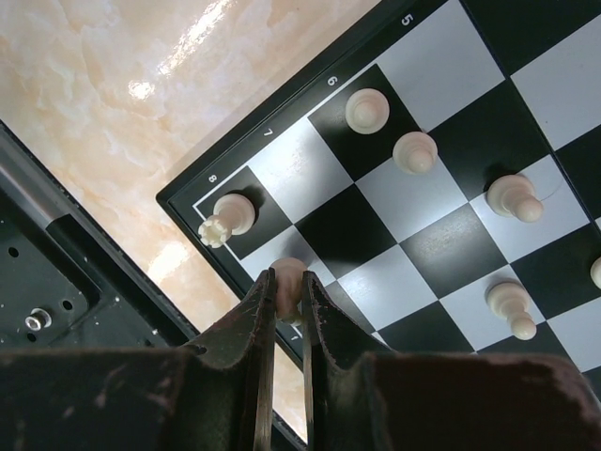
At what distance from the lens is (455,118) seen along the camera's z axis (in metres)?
0.133

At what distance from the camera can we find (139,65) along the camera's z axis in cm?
16.2

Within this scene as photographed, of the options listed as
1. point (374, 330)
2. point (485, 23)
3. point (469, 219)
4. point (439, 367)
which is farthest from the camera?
point (374, 330)

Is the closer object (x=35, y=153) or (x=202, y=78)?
(x=202, y=78)

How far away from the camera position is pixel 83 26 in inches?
6.33

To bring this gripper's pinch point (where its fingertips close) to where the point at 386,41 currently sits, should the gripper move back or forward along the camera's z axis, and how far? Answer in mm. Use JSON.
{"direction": "back", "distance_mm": 21}

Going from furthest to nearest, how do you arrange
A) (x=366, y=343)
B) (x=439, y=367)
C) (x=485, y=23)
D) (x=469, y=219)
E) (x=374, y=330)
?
(x=374, y=330) → (x=469, y=219) → (x=485, y=23) → (x=366, y=343) → (x=439, y=367)

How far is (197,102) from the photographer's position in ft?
0.537

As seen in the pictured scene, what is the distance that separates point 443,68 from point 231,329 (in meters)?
0.112

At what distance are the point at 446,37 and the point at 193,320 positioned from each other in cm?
18.2

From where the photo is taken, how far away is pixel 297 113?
0.466ft

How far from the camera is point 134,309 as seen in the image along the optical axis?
21.1cm

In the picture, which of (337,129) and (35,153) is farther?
(35,153)

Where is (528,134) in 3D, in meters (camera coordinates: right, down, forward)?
(0.081, -0.033, 0.130)

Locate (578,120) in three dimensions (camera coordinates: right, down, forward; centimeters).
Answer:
(9.6, -3.7, 12.6)

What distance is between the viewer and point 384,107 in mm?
130

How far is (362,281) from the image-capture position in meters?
0.162

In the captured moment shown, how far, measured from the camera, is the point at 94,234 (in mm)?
208

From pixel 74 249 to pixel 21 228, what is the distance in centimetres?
2.8

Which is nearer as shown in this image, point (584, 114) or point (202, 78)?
point (584, 114)

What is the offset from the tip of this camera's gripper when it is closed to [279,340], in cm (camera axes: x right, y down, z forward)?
(-0.7, 3.5, 3.3)

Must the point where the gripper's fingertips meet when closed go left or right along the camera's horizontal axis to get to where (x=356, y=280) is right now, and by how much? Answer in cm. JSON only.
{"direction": "right", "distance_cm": 2.8}

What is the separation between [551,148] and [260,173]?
10.9 centimetres

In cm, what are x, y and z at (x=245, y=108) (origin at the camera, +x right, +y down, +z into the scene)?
(-2.4, -5.3, 16.1)

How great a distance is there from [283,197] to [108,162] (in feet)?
0.311

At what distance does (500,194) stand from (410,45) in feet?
0.203

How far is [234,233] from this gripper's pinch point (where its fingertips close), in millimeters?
31
